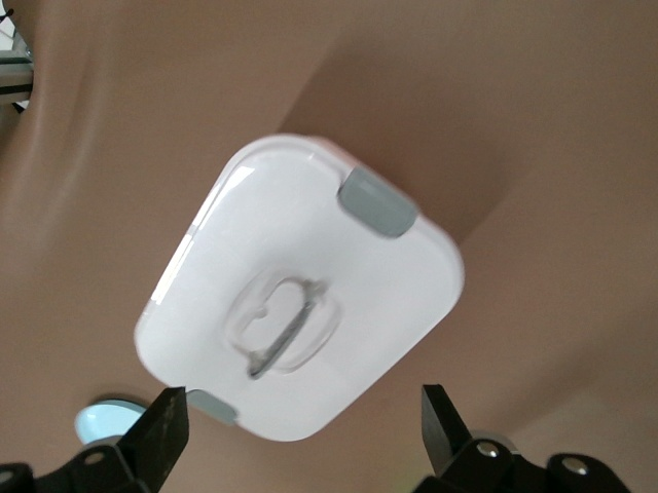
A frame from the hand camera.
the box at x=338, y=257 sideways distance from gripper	0.019 metres right
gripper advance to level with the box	0.193 metres
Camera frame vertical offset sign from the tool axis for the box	up
